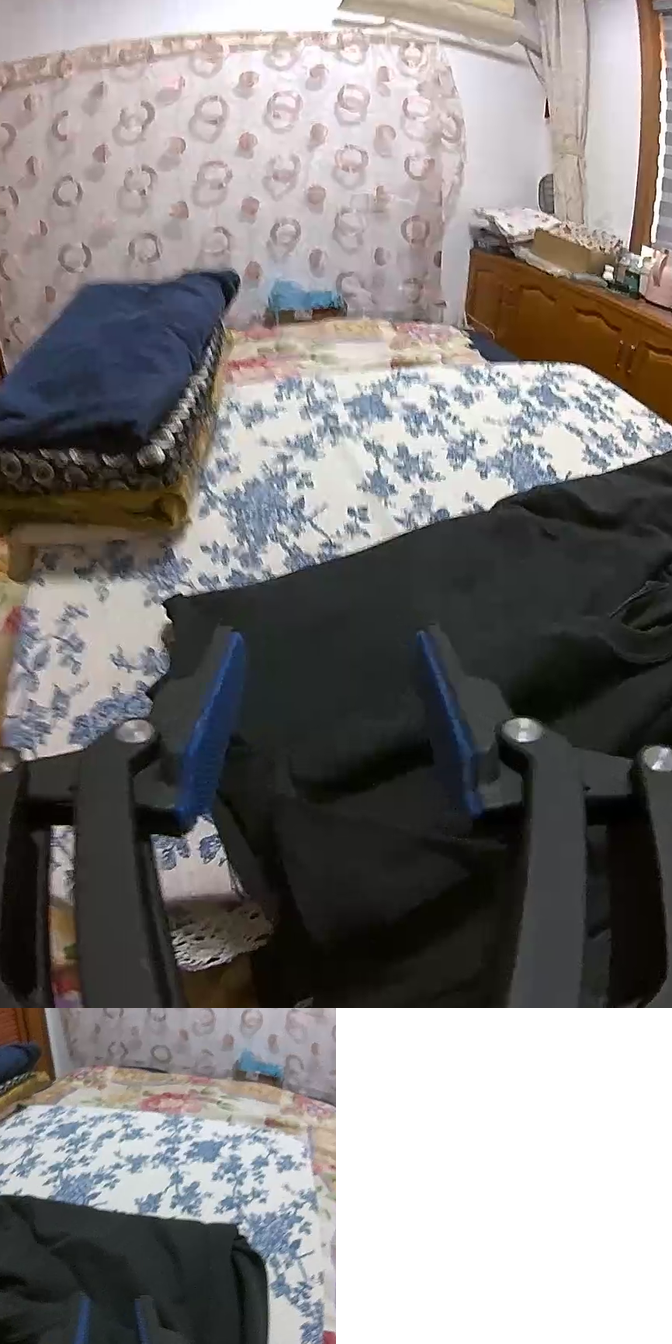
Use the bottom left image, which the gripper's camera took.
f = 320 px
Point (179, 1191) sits 36.4 cm from the camera.
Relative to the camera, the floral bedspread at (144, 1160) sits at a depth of 41.8 cm.
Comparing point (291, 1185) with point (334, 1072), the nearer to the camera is point (291, 1185).
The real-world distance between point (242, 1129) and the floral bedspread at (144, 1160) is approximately 17.7 cm.
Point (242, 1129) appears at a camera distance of 49.4 cm.
